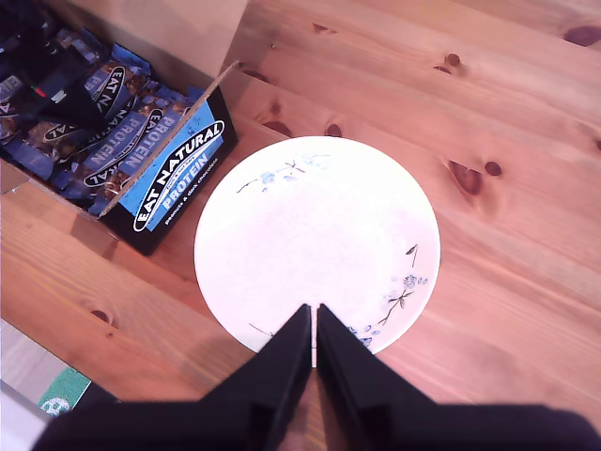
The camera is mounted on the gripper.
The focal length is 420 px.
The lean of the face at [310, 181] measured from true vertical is 74°.
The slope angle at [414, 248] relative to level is 44°.
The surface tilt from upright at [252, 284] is 78°.
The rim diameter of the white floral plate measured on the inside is 178 millimetres.
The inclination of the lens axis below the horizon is 67°.
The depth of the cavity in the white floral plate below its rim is 29 millimetres.
